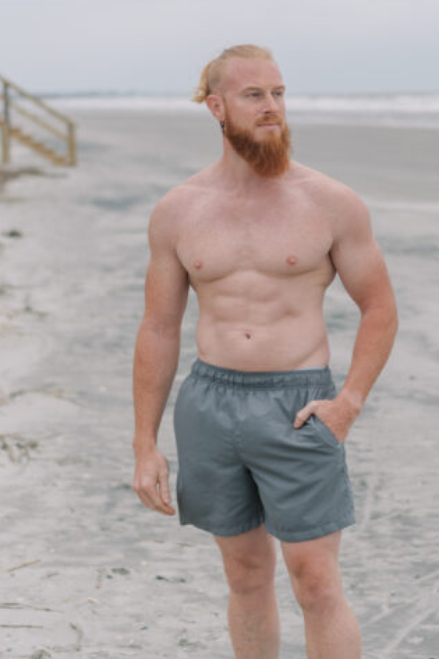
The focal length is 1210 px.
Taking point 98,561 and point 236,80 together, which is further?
point 98,561

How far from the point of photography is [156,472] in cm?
341

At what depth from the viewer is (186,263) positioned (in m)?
3.30

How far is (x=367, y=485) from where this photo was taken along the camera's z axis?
6170mm

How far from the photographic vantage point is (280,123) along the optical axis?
3195 mm

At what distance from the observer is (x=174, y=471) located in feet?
21.7

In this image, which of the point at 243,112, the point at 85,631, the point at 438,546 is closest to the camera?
the point at 243,112

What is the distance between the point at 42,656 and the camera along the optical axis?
424cm

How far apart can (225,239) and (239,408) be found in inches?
17.7

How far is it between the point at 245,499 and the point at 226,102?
1.05 meters

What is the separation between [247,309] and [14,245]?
11.1m

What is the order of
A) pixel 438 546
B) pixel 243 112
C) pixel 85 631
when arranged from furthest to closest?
1. pixel 438 546
2. pixel 85 631
3. pixel 243 112

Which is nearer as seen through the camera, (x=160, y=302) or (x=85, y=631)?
(x=160, y=302)

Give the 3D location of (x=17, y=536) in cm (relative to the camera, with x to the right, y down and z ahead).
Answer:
(-87, 89, 545)

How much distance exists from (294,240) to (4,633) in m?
2.04

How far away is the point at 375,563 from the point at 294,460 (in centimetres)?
217

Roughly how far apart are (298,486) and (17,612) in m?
1.88

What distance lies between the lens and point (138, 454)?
3459mm

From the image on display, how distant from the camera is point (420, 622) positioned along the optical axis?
4550 millimetres

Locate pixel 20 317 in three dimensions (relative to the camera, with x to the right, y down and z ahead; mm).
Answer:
(-1619, -104, 10100)

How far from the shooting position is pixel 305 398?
10.4ft

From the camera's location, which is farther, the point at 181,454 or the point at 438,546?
the point at 438,546

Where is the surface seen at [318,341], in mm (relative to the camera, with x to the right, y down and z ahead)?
(265, 32, 3254)
